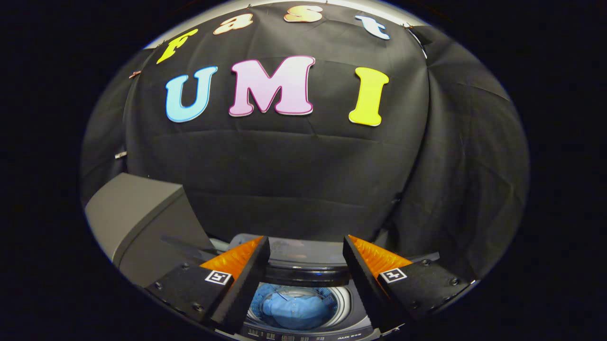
Now determine: the point at [314, 155] or the point at [302, 206], which is farther from the camera?
1) the point at [302, 206]
2) the point at [314, 155]
Answer: 1
What's the distance from my viewpoint to the booth at [293, 180]?
1) 1.600m
2) 0.741m
Answer: 2
Please compute the straight-line distance between the booth at [293, 180] and the point at [240, 80].
1) 0.419m
2) 0.848m
3) 1.206m
4) 0.596m
Answer: 4
Now find how far the point at [362, 65] is from the point at [302, 206].
1) 0.868m
2) 0.505m
Answer: 1
Checking: how far is the point at [379, 200] from my camera right now?
1) 1.428m
2) 0.830m
Answer: 2
